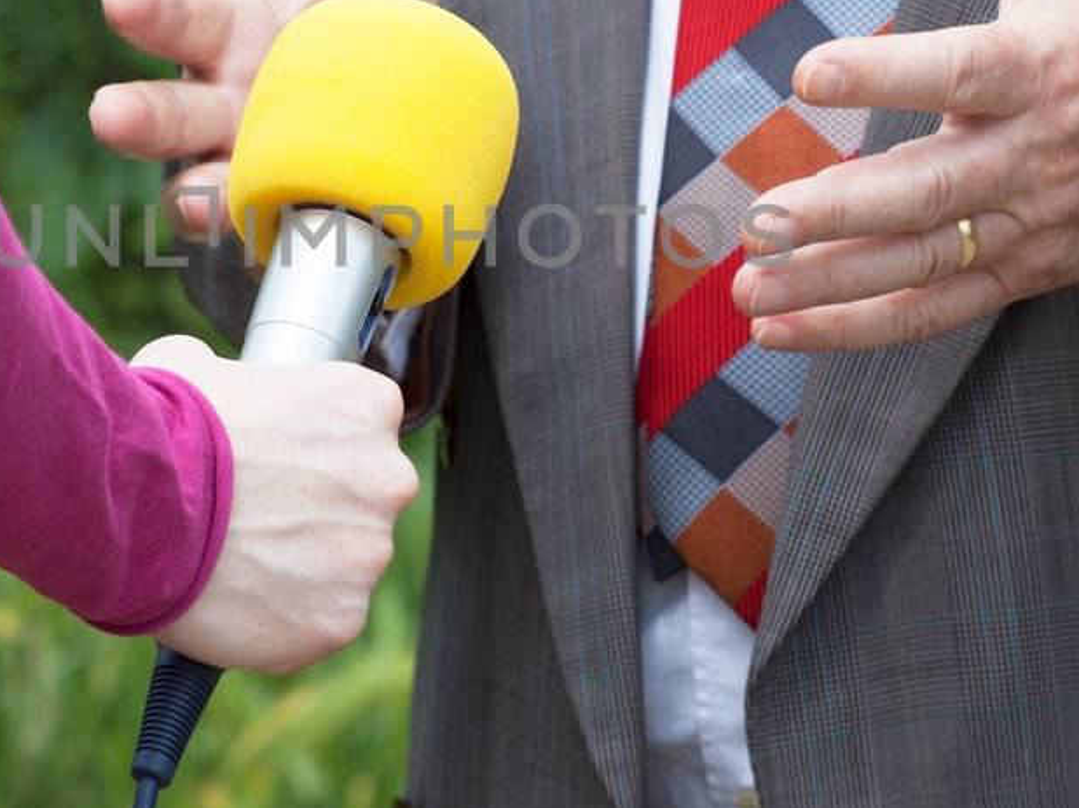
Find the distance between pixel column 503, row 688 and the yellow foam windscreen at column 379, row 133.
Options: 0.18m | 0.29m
0.29m

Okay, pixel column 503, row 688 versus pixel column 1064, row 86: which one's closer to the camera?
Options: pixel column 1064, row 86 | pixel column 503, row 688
pixel column 1064, row 86

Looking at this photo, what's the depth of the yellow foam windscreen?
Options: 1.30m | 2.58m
1.30m

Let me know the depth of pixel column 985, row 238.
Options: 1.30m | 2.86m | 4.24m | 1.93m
1.30m

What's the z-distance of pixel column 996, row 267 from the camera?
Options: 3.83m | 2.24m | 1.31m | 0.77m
1.31m

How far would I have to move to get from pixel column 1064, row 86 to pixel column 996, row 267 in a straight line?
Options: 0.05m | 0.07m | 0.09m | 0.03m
0.07m

